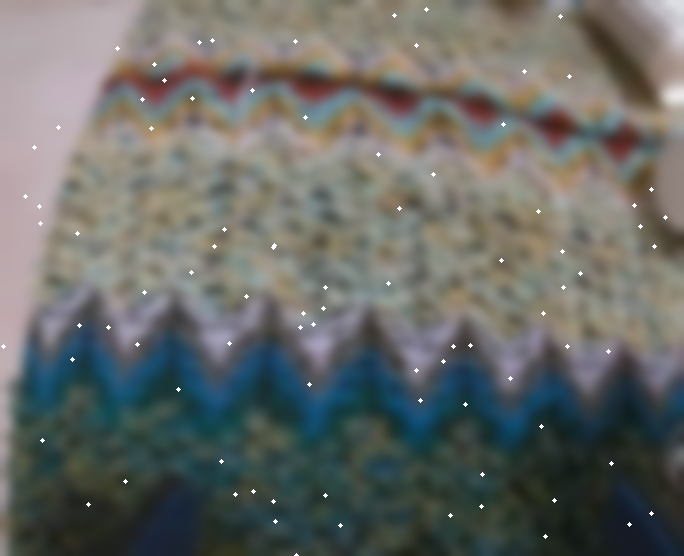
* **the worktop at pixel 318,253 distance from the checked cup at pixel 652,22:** 9 inches.
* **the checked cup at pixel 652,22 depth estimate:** 9 inches.
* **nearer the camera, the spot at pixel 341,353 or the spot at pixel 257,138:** The spot at pixel 341,353.
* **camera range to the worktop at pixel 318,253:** 8 inches.
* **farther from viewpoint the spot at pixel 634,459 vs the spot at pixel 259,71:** The spot at pixel 259,71.
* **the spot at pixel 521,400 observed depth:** 8 inches.
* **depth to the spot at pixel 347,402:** 7 inches.
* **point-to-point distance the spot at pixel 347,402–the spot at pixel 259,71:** 7 inches.
